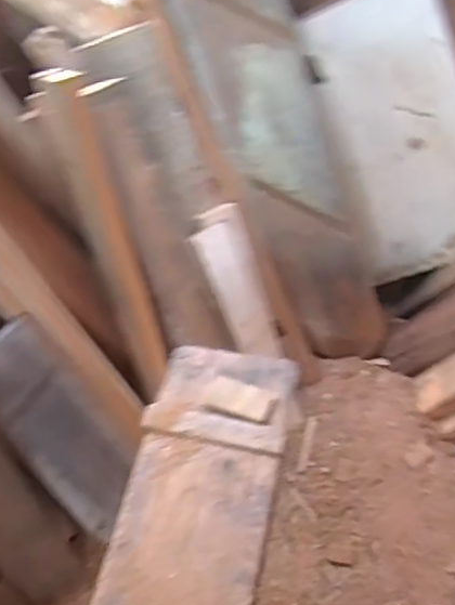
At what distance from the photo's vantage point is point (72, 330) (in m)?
1.135

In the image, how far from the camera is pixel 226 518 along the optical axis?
0.844 m

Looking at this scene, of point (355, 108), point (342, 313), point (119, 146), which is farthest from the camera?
point (342, 313)

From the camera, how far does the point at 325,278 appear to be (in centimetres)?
143.2

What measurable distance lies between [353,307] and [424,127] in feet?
1.374

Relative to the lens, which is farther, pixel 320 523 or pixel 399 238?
pixel 399 238

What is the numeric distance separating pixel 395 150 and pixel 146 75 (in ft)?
1.800

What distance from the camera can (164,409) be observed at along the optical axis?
93.2 cm

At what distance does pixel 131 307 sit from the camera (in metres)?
1.251

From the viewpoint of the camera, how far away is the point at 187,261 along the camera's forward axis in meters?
1.283

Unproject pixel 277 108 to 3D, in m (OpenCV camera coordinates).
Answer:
(0.096, -0.369, 1.273)

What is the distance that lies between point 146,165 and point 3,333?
0.389m

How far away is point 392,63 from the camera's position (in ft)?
4.246

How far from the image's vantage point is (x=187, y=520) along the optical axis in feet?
2.744

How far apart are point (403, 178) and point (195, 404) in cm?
77.1

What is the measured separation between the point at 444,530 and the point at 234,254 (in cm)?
70.6

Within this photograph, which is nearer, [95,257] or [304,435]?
[95,257]

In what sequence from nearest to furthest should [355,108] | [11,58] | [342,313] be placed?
1. [11,58]
2. [355,108]
3. [342,313]

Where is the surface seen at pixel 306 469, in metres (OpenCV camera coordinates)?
(0.165, 0.350, 1.406)

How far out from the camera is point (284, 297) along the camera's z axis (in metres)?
1.441

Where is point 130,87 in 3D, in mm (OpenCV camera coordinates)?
(-165, -367, 1146)

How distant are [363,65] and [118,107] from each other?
508 mm
